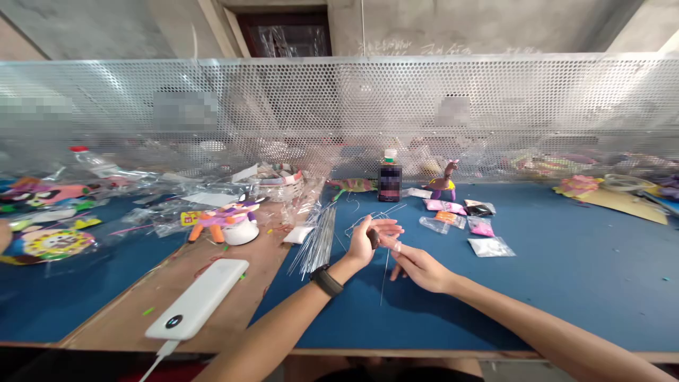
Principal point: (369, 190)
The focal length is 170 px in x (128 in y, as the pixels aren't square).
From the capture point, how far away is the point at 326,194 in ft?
2.112

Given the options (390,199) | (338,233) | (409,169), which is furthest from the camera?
(409,169)

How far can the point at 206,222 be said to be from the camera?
386 millimetres

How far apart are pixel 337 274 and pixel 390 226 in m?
0.155

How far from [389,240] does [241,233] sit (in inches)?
14.28

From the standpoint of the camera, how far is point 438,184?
58.9 cm

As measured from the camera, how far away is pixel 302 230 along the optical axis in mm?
449

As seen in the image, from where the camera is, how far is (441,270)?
0.303 meters

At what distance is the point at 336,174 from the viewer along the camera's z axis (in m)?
0.748

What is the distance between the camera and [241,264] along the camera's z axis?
1.214 feet

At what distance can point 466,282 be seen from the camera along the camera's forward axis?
0.960 ft

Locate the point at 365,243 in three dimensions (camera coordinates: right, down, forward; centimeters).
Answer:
(-0.7, 13.1, 32.3)

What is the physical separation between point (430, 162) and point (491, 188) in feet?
0.930

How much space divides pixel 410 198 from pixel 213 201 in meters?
0.607

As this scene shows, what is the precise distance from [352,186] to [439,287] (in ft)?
1.446

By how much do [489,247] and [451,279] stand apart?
19.9 cm

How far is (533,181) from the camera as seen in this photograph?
2.406 ft

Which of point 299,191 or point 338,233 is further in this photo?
point 299,191

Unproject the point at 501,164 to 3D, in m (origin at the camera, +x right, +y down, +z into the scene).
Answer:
(0.615, -0.156, 0.806)

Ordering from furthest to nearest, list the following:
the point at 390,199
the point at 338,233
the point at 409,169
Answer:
the point at 409,169
the point at 390,199
the point at 338,233

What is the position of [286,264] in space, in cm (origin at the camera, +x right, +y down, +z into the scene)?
(-18.6, 22.1, 38.8)

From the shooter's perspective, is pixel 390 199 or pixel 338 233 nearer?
pixel 338 233
